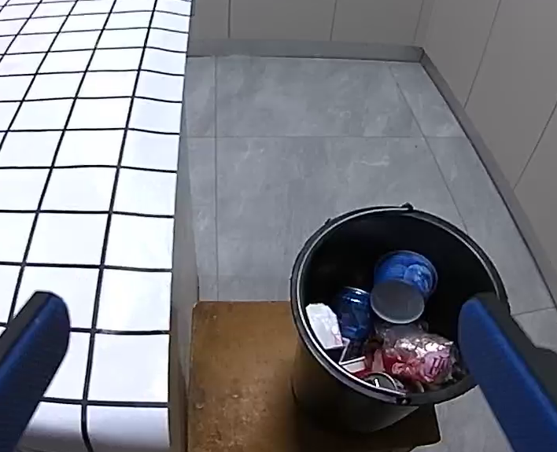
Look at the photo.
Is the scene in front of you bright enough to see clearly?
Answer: Yes, the scene is well lit, though the inside of the bucket is darker.
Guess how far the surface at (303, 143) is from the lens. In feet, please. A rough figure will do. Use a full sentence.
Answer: The photo places the surface at (303, 143) at a depth of 5 feet.
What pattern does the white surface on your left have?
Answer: It has a grid of black lines forming squares.
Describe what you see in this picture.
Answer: A black bucket holding cans, a blue container and crumpled wrappers sits on a brown surface above a grey tiled floor, beside a white surface with black grid lines, with blue and black gripper fingers at the lower edges.
